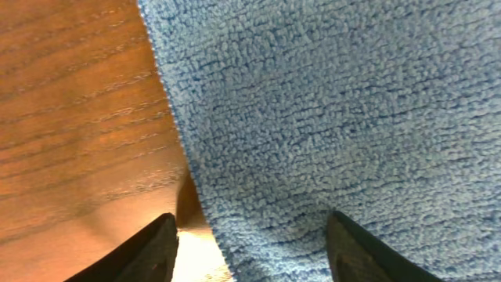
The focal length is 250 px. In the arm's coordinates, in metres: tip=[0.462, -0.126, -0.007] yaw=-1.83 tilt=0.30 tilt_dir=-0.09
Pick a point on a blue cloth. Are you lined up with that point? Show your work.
Blue cloth: at (334, 93)
Where the gripper would land: (247, 232)
Offset right in the image: about 0.030 m
Offset up in the image: about 0.051 m
Image right, in the arm's axes = (cos(yaw), sin(yaw)) = (cos(-1.83), sin(-1.83)) = (-0.256, -0.967)
Image up, in the arm's axes = (-sin(yaw), cos(yaw)) = (0.967, -0.256)
Move = offset right * image right + offset up * image up = 0.030 * (-0.256, -0.967) + 0.051 * (0.967, -0.256) = (0.042, -0.042) m
Target = tip + move = (0.462, -0.126) + (0.042, -0.042) = (0.504, -0.168) m
Distance to move = sqrt(0.042^2 + (-0.042)^2) = 0.059 m
Lined up (within 0.02 m)? 0.059 >= 0.02, so no
